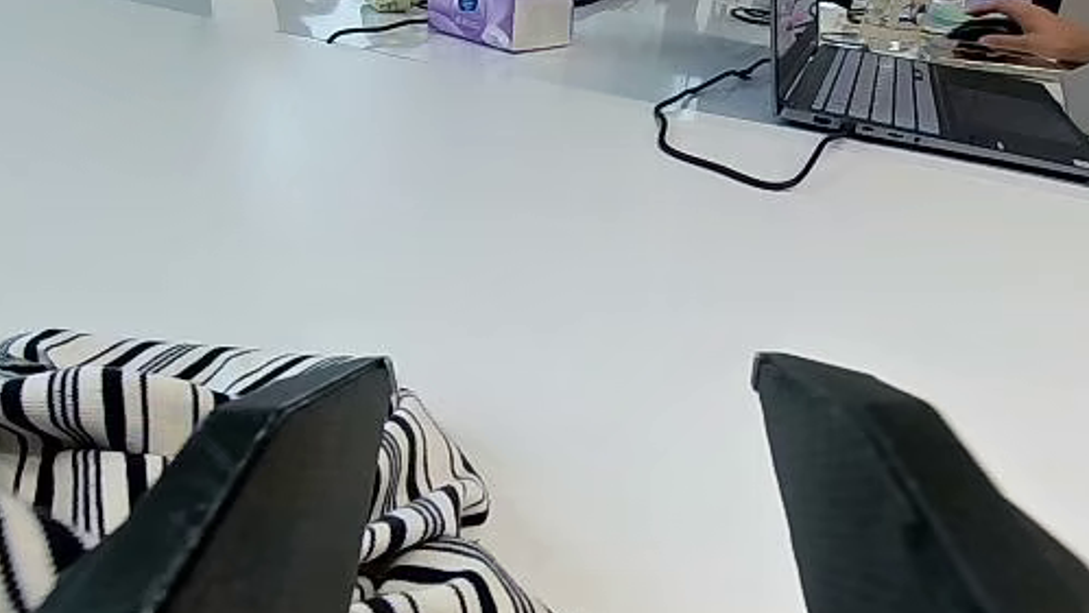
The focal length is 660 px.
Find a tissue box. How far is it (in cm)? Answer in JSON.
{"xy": [489, 3], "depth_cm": 63.5}
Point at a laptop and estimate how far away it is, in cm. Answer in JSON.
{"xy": [985, 116], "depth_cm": 58.5}
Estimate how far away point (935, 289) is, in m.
0.337
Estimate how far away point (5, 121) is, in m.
0.399
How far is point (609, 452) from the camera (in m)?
0.220
